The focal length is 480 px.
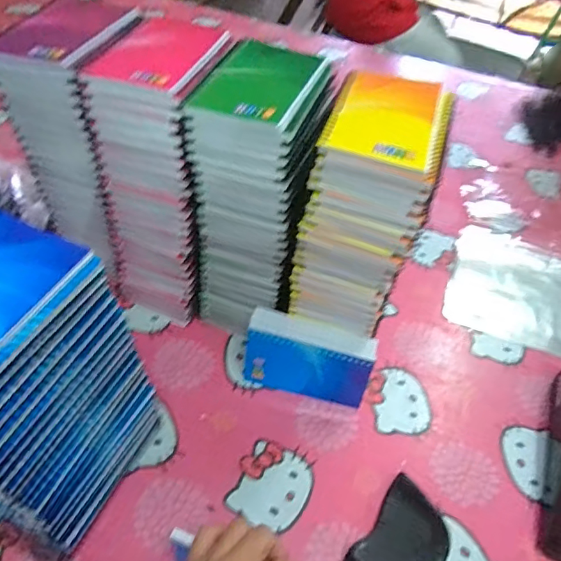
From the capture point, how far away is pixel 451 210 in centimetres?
74.5

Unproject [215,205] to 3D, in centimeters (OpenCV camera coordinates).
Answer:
(-6.1, -6.9, 44.8)

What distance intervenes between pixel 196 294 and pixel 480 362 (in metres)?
0.345

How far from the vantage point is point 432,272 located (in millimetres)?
660

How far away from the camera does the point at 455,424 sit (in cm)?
52.4

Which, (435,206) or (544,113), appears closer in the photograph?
(435,206)

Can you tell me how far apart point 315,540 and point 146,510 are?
159mm

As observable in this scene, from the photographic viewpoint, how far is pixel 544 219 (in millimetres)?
752

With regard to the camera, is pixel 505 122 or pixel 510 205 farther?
pixel 505 122

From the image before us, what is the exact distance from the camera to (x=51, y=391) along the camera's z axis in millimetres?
312

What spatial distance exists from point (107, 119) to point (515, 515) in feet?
1.733

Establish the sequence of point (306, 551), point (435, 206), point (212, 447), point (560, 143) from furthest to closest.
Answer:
point (560, 143) > point (435, 206) > point (212, 447) > point (306, 551)

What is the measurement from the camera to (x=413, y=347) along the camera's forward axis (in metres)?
0.586

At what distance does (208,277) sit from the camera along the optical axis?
52.4 centimetres

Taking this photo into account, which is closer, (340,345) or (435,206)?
(340,345)

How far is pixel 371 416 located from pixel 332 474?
3.07 inches

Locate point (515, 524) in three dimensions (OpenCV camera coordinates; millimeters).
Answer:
(223, 233, 459)

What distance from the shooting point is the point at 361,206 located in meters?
0.385

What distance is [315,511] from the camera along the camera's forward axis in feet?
1.505

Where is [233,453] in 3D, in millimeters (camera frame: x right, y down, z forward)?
(-48, 175, 488)

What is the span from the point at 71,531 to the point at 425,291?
478mm

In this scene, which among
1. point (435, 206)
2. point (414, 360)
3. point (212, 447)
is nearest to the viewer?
point (212, 447)

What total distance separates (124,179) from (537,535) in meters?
0.519
